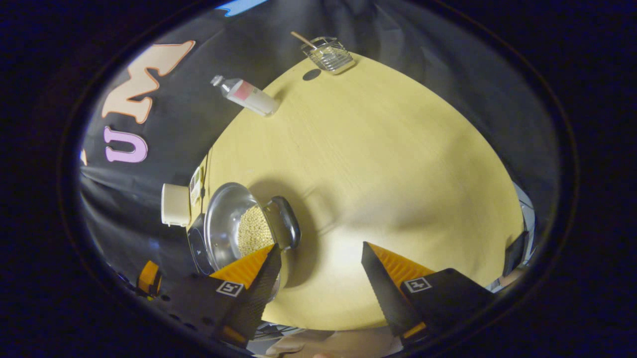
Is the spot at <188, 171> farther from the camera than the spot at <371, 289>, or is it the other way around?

spot at <188, 171>

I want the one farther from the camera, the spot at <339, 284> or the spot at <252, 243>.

spot at <252, 243>

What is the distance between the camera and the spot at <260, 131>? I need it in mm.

380

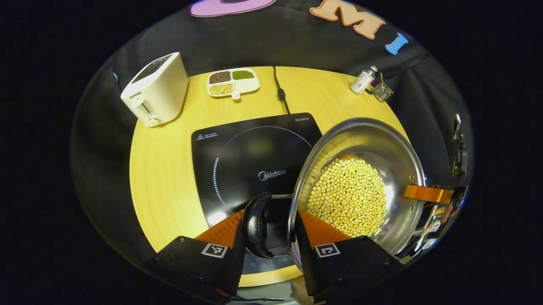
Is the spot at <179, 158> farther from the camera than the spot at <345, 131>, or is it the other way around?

spot at <179, 158>

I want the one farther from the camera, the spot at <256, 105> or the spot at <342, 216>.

spot at <256, 105>

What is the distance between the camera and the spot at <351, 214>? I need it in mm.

162

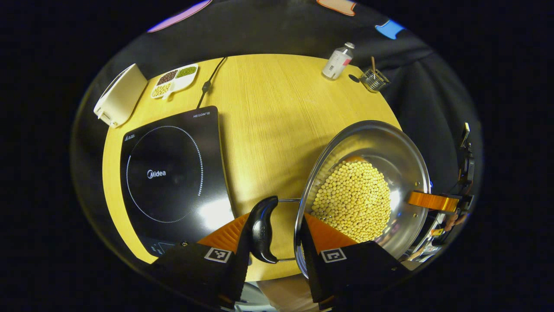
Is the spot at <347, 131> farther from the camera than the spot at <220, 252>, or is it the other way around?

spot at <347, 131>

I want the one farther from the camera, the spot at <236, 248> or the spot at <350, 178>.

spot at <350, 178>

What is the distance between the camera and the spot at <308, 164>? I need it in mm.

206

